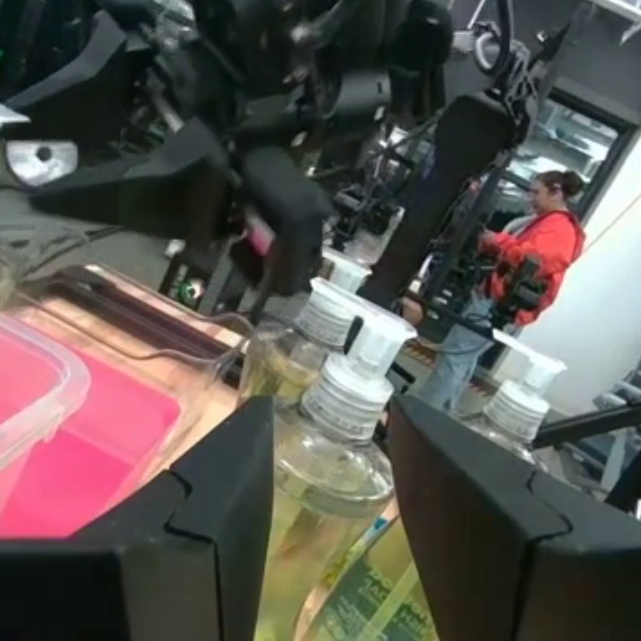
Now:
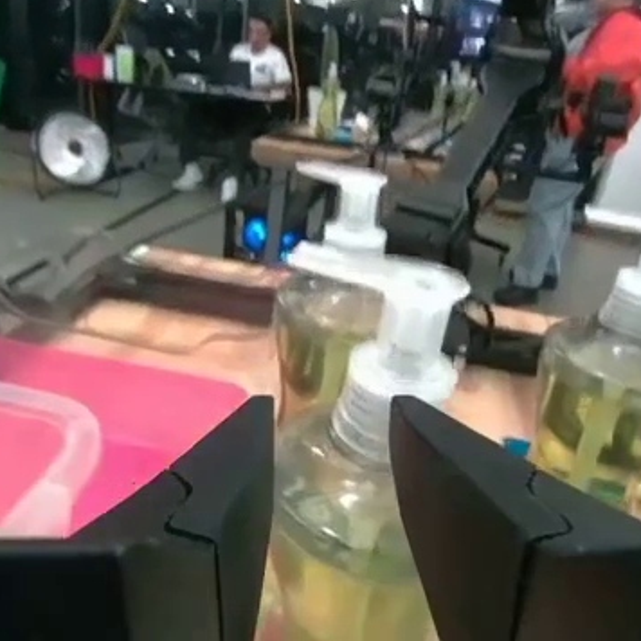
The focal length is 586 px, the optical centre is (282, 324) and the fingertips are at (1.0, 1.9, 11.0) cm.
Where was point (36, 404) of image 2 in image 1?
[44, 346]
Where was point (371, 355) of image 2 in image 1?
[341, 362]
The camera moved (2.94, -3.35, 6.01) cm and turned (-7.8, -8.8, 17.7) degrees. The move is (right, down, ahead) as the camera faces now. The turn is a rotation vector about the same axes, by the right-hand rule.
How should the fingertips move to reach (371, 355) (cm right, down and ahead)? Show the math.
Match in image 1: (341, 362)
Lens distortion: small
With the camera's turn undone = (341, 362) rotated by (7.8, 8.8, -17.7) degrees = (430, 249)
Disparity in y = 249 − 355 = -106 px
Pixels from centre = 249 − 324 = -75 px
Depth = (focal length × move down − pixels from centre × move ahead) ÷ disparity = (586 × (-3.35) − (-75) × 6.01) ÷ (-106) = (-1963.1 − (-450.75)) ÷ (-106) = -1512.35 ÷ (-106) = 14.3 cm
Right of the camera = (x − centre x) × depth ÷ focal length = (371 − 282) × 14.3 ÷ 586 = 2.2 cm
Down from the camera = (y − centre y) × depth ÷ focal length = (355 − 324) × 14.3 ÷ 586 = 0.8 cm
Offset = (right, down, depth) − fingertips = (2.2, 0.8, 14.3) − (1.0, 1.9, 11.0) = (1.2, -1.1, 3.3) cm
Would closing now pinch that exact spot? no
